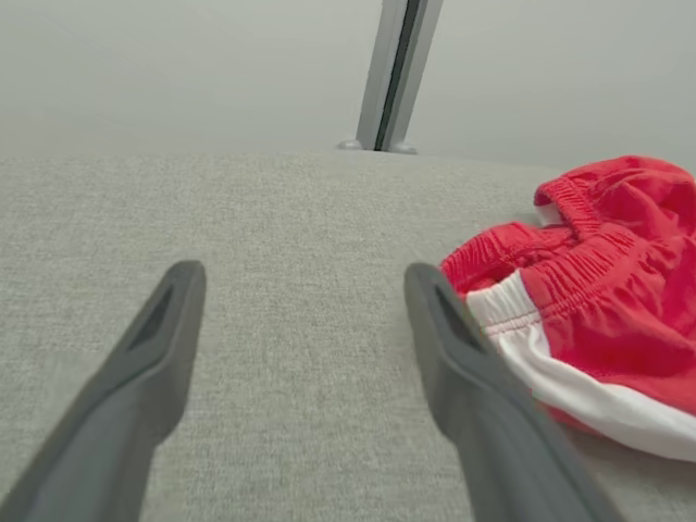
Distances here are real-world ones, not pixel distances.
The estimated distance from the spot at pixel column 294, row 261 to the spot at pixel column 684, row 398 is 166 millimeters.
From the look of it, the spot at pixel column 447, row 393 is 81 millimeters from the camera.
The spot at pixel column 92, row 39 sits 568 millimeters from the camera.
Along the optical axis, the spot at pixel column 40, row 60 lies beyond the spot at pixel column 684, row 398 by 397 millimeters.
